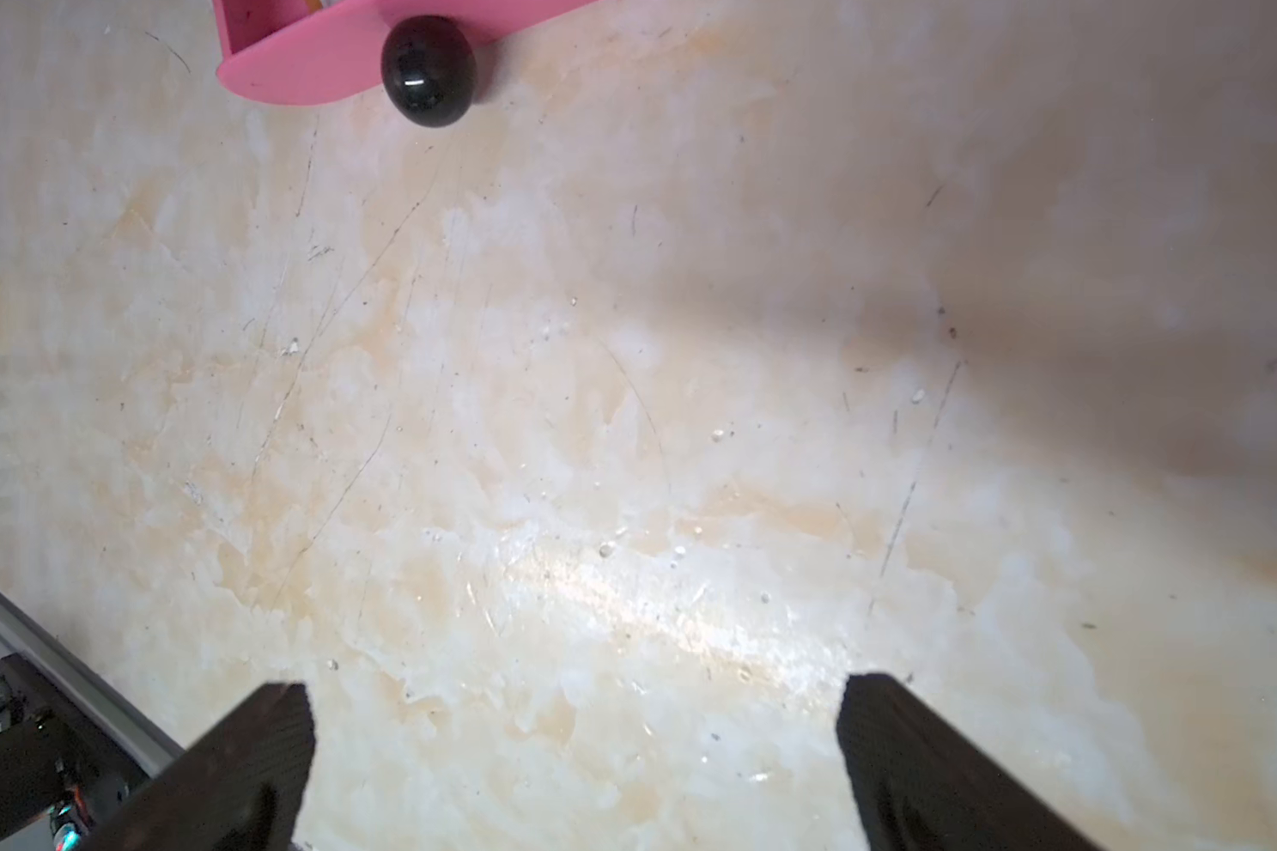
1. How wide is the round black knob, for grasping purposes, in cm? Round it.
3 cm
